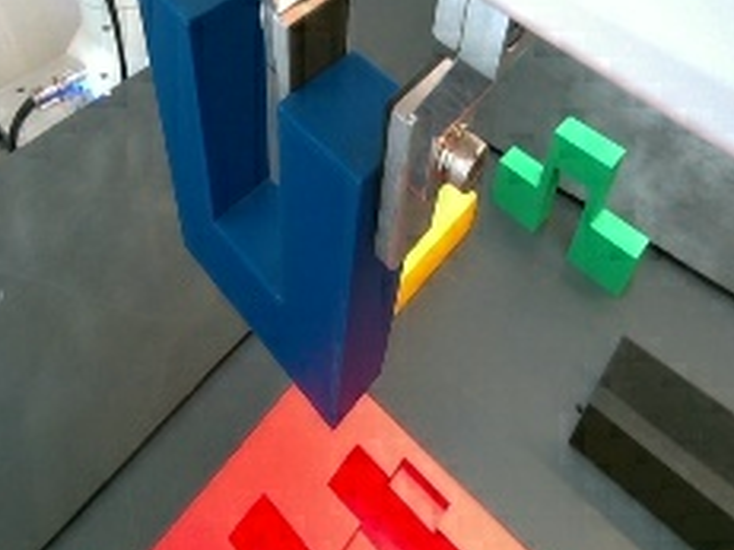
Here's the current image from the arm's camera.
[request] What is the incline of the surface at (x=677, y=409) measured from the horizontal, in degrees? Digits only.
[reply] 48
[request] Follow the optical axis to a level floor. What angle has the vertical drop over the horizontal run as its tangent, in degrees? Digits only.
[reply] 46
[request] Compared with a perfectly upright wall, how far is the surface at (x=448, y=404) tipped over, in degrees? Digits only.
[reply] 90
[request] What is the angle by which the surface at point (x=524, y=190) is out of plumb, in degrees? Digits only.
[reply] 0
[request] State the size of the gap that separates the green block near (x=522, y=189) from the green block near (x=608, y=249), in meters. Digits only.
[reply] 0.035
